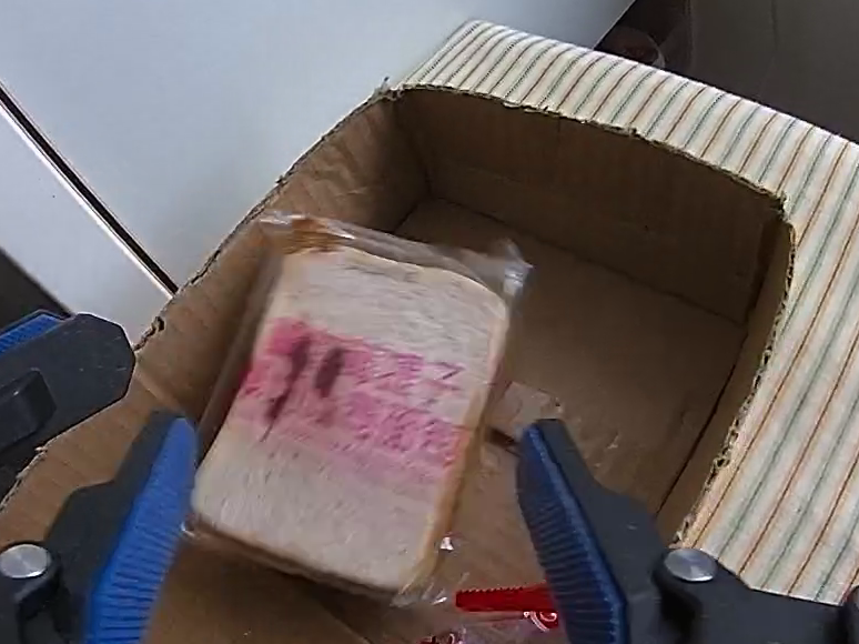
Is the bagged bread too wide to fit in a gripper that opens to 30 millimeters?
yes

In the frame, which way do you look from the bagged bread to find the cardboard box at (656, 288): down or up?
up

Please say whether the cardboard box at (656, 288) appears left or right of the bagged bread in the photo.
right

